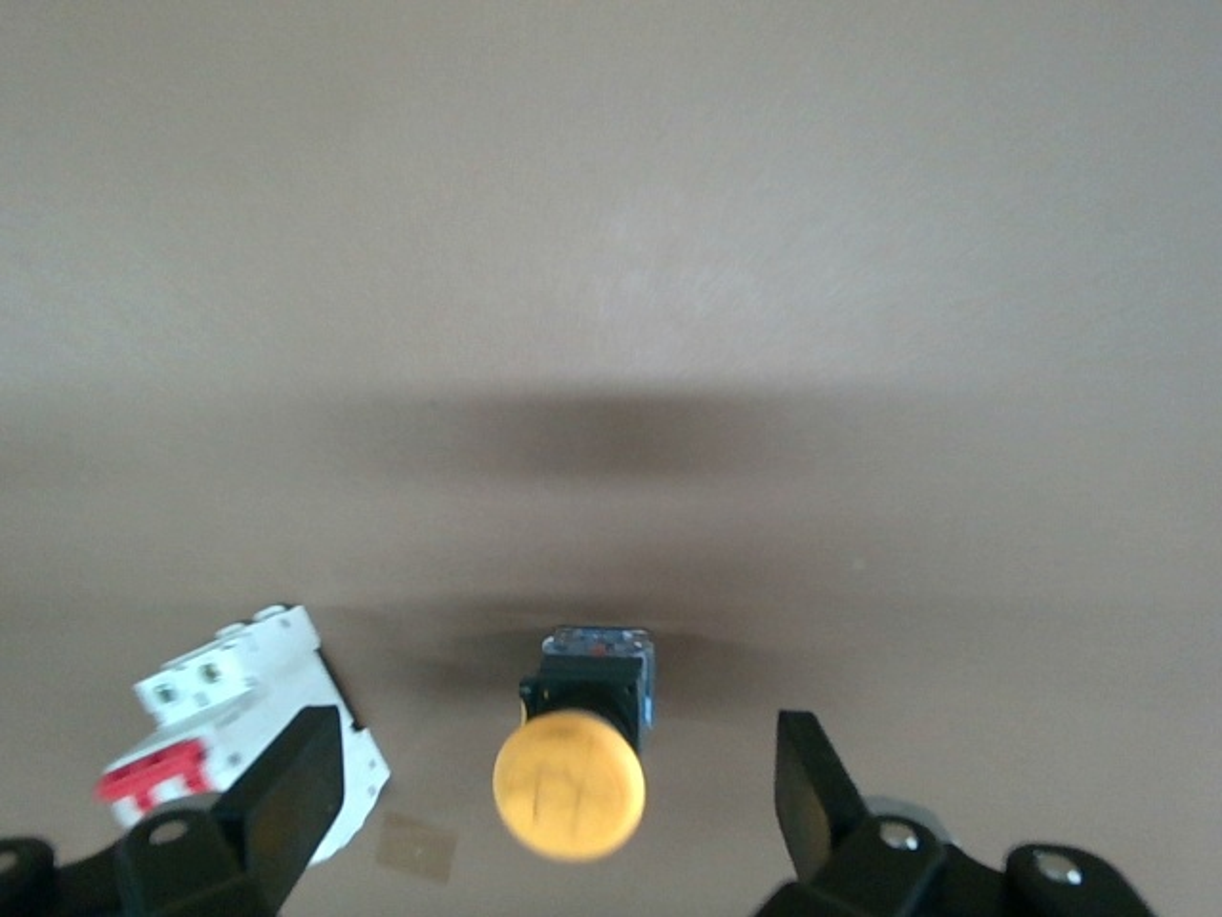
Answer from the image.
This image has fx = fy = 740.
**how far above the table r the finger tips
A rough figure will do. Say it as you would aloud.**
Four inches.

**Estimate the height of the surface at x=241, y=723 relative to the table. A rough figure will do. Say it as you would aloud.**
Two inches.

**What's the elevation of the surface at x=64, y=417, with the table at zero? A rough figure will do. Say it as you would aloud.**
Zero inches.

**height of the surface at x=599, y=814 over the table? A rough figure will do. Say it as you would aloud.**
Three inches.

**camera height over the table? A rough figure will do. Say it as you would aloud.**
Ten inches.

